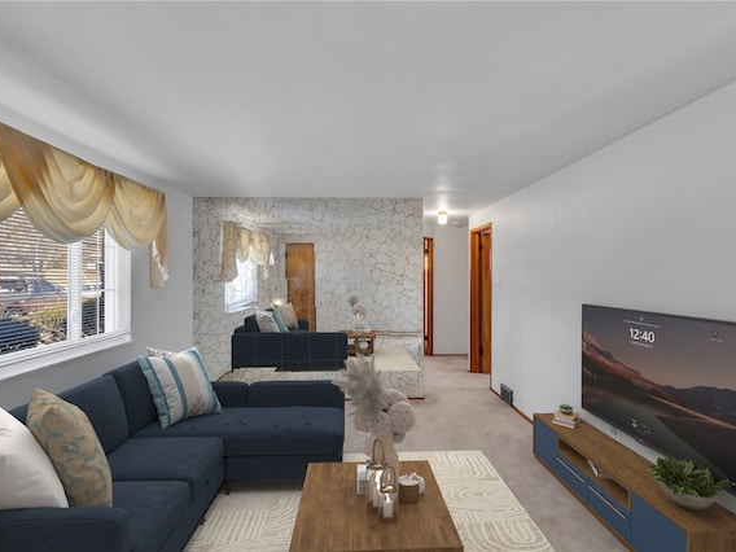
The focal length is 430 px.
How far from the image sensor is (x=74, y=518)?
1644 millimetres

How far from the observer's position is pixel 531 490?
3127 mm

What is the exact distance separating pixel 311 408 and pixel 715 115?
323 cm

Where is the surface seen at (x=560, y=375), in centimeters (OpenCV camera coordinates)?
(176, 91, 394)

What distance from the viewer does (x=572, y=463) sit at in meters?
3.03

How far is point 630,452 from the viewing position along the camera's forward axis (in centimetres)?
288

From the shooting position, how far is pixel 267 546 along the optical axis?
2456mm

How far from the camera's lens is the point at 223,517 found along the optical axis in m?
2.73

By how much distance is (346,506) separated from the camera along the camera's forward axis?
210cm

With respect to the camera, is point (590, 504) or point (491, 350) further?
point (491, 350)

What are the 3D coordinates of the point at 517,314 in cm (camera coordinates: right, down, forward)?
(175, 45, 503)

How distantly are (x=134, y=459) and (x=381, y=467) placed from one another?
149cm

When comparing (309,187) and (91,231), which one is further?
(309,187)

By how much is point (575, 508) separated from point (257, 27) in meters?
3.35

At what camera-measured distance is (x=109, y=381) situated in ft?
9.11

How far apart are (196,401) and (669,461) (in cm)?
300

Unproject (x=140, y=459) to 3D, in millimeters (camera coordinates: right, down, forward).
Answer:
(-1329, 1071, 2490)

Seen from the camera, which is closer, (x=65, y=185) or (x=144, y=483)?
(x=144, y=483)

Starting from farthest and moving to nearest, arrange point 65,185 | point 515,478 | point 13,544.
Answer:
point 515,478 → point 65,185 → point 13,544

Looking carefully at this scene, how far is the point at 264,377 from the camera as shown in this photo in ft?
16.8

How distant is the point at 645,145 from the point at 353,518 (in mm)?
2872

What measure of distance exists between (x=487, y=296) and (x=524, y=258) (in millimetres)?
1983

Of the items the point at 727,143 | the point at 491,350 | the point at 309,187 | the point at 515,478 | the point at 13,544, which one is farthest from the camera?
the point at 491,350
